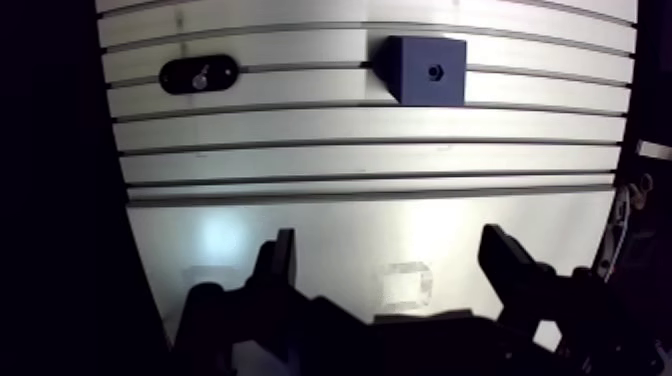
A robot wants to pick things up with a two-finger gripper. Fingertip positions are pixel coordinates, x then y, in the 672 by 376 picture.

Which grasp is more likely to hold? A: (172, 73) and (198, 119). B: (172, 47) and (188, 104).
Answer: B

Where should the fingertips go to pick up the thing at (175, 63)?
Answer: [[197, 47], [200, 99]]

